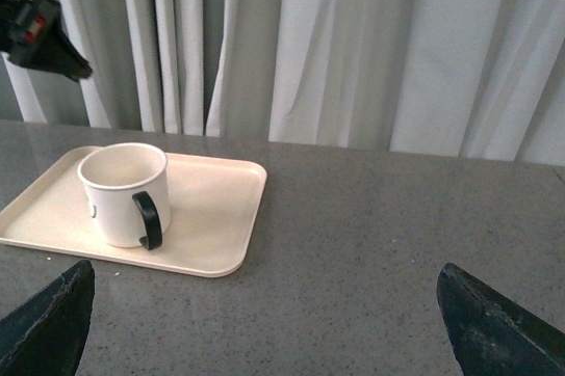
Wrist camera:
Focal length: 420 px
> Would the centre of the photo get closer to the mug if the mug were nudged slightly rightward?
(A) no
(B) yes
B
> If a waterline drawn on the image rose steadily from its bottom edge, which of the mug or the handle would it reach last?
(A) the handle
(B) the mug
B
> With sorted(objs, key=lambda o: o.x), would the mug appear before or after a detection at the image's centre column?
(A) after
(B) before
B
